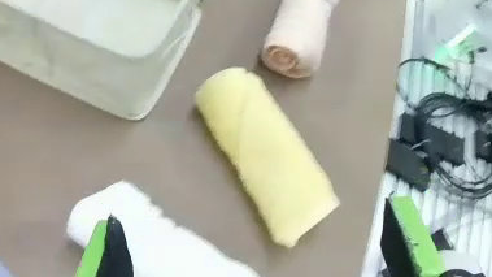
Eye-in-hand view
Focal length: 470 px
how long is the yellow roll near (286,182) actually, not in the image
around 21.3cm
